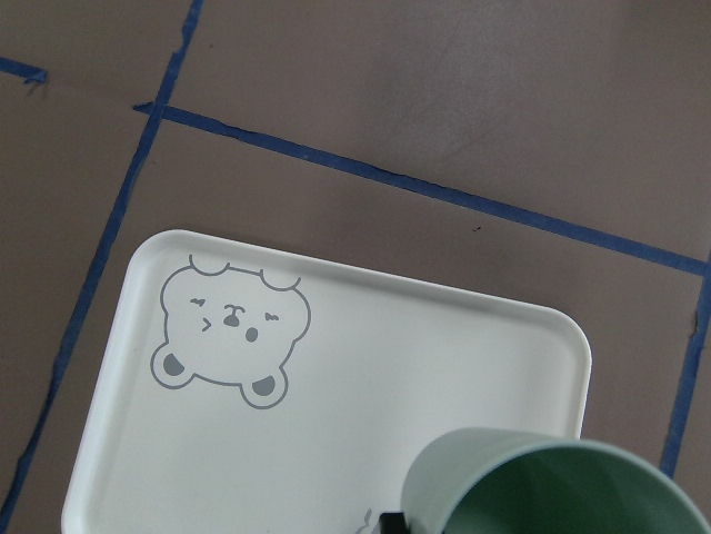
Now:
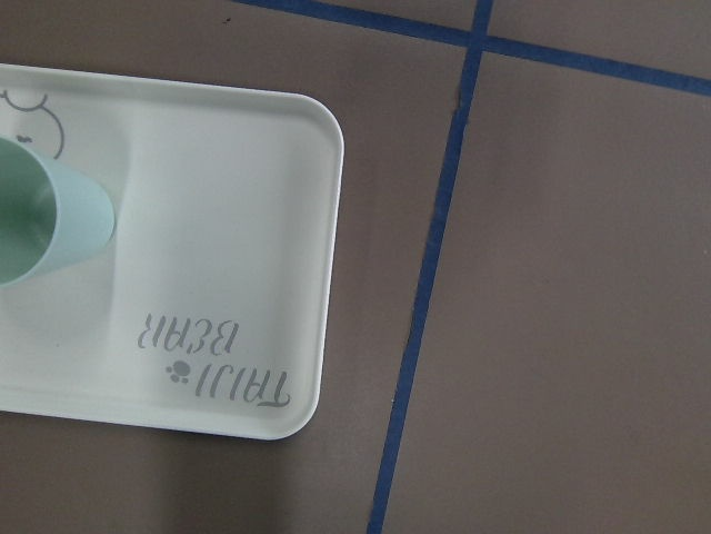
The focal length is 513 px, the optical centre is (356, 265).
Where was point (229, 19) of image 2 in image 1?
[480, 228]
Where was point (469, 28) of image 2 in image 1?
[705, 259]
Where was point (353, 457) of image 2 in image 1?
out of view
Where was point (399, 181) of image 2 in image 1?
[635, 399]
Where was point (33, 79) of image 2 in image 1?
[290, 262]
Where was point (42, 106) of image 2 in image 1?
[294, 287]
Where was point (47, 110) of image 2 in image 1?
[297, 292]
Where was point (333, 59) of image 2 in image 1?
[576, 274]
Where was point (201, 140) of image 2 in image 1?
[442, 337]
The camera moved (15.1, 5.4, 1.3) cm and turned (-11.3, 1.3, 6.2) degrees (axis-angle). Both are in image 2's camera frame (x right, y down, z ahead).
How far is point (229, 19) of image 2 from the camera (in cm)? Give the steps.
In image 1: (480, 228)
Lens distortion: small
Corrected for the turn = (480, 228) rotated by (11.3, -1.3, -6.2) degrees = (462, 111)
Parallax in x = 462 - 229 = 233 px
Pixels from centre = 462 - 356 = 106 px
Depth = (focal length · move right - pixels from centre · move ahead) / parallax = (513 · 15.1 - 106 · 1.3) / 233 = (7746.3 - 137.8) / 233 = 7608.5 / 233 = 32.7 cm
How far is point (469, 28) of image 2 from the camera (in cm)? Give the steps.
In image 1: (705, 259)
Lens distortion: small
Corrected for the turn = (705, 259) rotated by (11.3, -1.3, -6.2) degrees = (690, 119)
Parallax in x = 690 - 469 = 221 px
Pixels from centre = 690 - 356 = 334 px
Depth = (focal length · move right - pixels from centre · move ahead) / parallax = (513 · 15.1 - 334 · 1.3) / 221 = (7746.3 - 434.2) / 221 = 7312.1 / 221 = 33.1 cm
